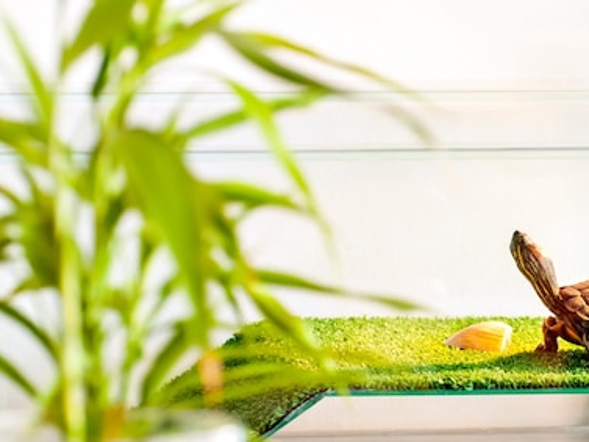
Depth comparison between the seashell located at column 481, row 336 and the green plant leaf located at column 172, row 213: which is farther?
the seashell

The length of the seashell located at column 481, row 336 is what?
about 0.04 meters

